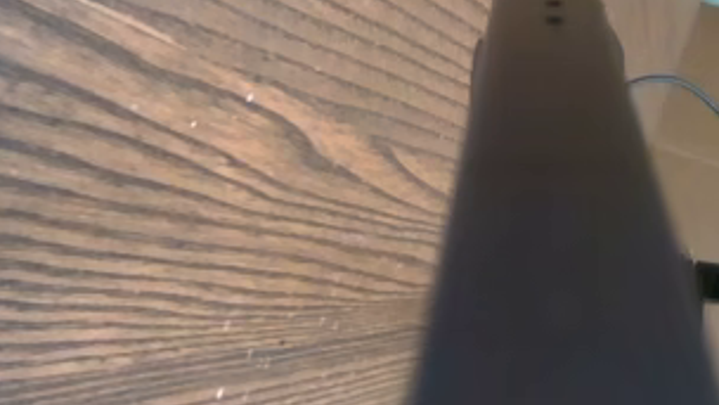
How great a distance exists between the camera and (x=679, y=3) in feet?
2.686

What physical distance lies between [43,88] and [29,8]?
1.4 centimetres

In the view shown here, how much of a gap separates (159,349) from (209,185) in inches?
1.63

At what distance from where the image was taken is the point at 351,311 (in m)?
0.289

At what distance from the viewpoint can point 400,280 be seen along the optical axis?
32.4 cm

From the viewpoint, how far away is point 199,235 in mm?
193

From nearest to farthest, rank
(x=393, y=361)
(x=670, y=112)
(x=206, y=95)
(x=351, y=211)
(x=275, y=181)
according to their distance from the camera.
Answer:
(x=206, y=95) → (x=275, y=181) → (x=351, y=211) → (x=393, y=361) → (x=670, y=112)

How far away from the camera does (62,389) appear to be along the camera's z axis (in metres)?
0.169

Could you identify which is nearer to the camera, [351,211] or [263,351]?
[263,351]

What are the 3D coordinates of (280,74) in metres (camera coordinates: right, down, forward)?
(-0.019, -0.032, 0.199)

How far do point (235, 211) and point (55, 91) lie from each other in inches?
2.65

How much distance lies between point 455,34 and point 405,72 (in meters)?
0.038

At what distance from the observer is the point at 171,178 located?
0.176m

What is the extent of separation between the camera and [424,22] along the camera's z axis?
26.2cm

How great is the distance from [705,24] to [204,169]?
3.362 feet

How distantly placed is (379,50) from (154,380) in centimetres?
11.5

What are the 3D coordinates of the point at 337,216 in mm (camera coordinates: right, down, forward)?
(-6, 5, 253)

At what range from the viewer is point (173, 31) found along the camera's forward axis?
162 mm

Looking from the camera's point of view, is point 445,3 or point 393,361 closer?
point 445,3

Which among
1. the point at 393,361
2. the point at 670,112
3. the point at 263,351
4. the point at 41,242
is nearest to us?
the point at 41,242

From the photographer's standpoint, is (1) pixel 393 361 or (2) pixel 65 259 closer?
(2) pixel 65 259

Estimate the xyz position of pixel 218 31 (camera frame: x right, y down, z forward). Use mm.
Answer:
(-30, -37, 174)

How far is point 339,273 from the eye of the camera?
26.9 cm
